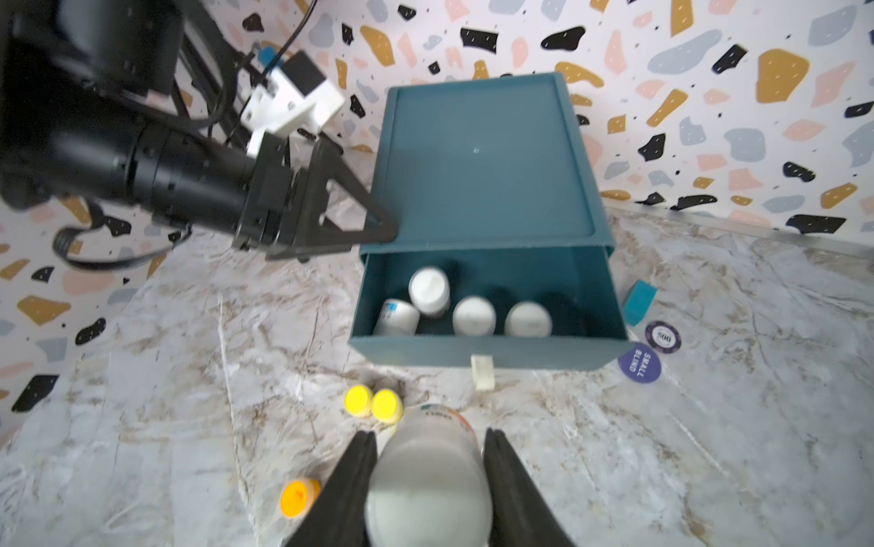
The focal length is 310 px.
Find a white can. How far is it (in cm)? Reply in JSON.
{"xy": [429, 496], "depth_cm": 7.1}
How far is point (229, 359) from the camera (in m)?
0.450
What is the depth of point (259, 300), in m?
0.493
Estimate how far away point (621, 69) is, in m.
0.391
